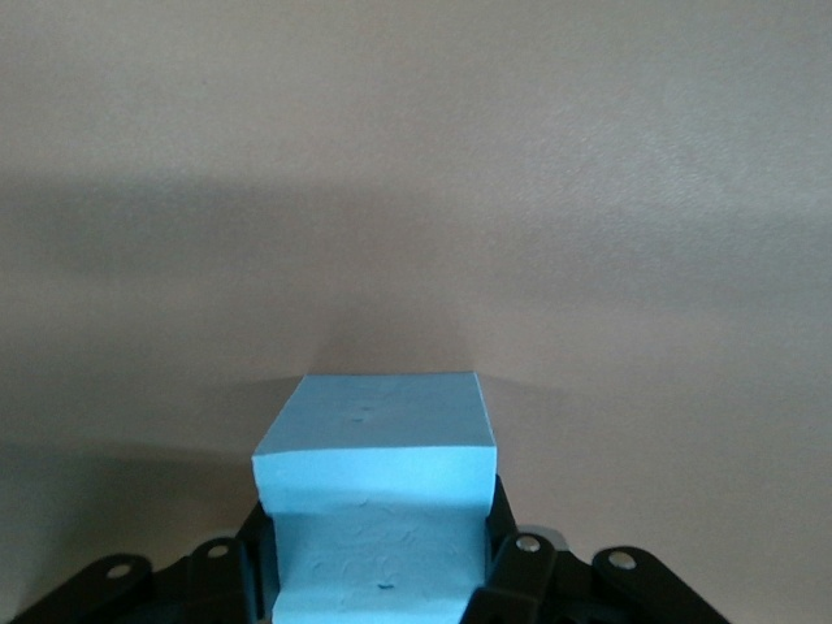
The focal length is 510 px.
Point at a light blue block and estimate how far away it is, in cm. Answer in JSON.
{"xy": [377, 464], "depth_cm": 12.3}
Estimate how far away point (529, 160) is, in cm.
16.1
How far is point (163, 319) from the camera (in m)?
0.17
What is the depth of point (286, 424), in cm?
13.7
